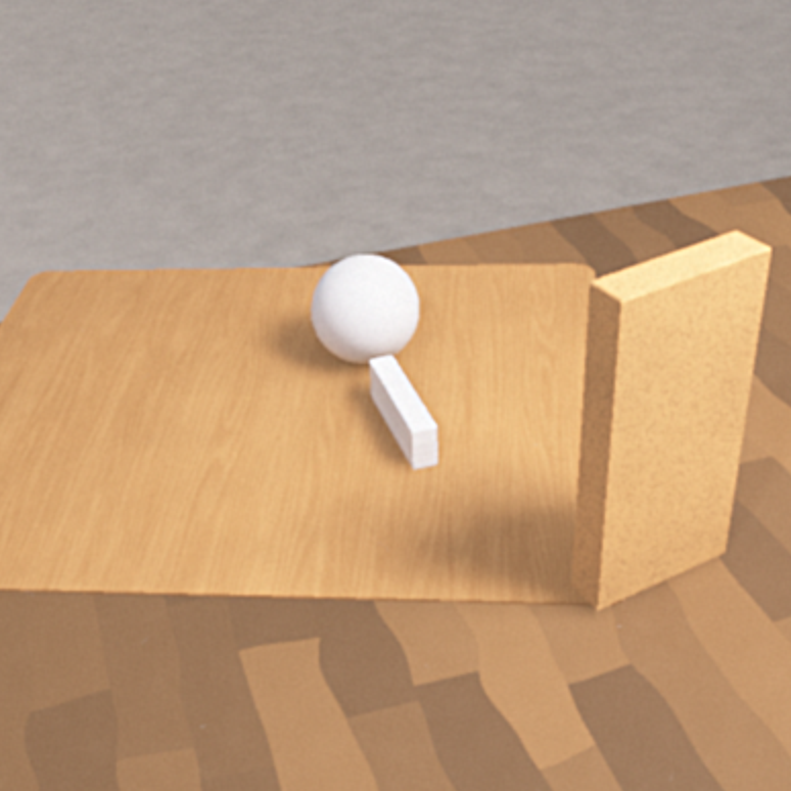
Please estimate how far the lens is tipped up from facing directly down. 57°
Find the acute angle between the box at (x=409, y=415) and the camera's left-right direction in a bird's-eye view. 72°
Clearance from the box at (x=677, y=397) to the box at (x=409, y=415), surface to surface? 12.2 centimeters
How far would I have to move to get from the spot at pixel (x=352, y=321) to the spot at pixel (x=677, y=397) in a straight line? 25.4 centimeters
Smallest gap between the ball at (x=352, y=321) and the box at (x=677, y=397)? 21.3 centimeters
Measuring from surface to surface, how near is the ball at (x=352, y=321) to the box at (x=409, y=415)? 1.4 centimeters
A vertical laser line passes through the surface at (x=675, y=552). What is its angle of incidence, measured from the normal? 90°
